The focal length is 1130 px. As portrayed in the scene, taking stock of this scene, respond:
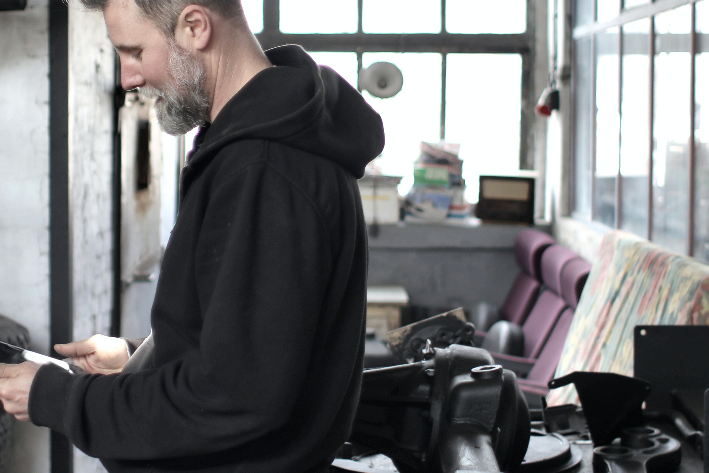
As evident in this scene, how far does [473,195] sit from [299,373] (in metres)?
6.77

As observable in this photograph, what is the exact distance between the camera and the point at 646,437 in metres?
2.42

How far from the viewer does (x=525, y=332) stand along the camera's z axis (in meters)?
6.66

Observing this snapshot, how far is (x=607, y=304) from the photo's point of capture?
188 inches

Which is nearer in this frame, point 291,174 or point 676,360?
point 291,174

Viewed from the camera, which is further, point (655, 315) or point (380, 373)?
point (655, 315)

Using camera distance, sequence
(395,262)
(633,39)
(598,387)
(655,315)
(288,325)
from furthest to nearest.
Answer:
(395,262), (633,39), (655,315), (598,387), (288,325)

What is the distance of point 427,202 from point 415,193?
108mm

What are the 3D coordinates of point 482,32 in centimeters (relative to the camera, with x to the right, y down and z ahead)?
(91, -147, 814)

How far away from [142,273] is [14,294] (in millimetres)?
1538

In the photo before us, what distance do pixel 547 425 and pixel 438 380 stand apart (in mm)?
702

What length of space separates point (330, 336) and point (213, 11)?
521mm

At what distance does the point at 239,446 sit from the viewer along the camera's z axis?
164cm

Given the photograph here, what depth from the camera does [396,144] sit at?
8.32 m

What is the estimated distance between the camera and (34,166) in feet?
12.3

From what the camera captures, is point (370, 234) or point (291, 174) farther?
point (370, 234)

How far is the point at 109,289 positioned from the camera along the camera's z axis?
4.49 metres

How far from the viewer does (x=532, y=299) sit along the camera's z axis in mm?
7029

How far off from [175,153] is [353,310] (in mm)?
5453

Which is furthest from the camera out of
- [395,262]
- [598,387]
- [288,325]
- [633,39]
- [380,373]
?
[395,262]

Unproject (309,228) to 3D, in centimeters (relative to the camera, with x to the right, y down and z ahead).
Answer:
(-6, -1, 153)

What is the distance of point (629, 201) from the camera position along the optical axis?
628cm

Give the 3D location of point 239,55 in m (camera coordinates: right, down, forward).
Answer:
(-0.18, -0.28, 1.75)
